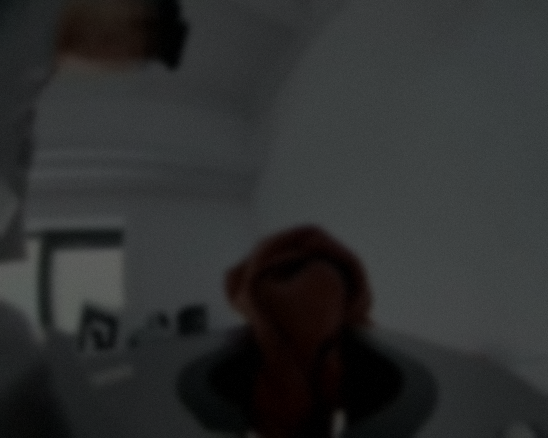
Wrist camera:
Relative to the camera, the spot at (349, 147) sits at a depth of 69.7 cm.
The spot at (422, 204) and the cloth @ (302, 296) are 56.4 cm apart.
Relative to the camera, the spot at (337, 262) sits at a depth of 9.2 cm.
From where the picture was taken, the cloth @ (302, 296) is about 7.5 cm away.
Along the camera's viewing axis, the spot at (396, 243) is 49.5 cm out.
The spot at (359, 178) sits 65.2 cm from the camera.
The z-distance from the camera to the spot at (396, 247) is 49.4 cm.
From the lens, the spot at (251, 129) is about 200.2 cm away.
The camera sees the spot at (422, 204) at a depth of 42.3 cm.
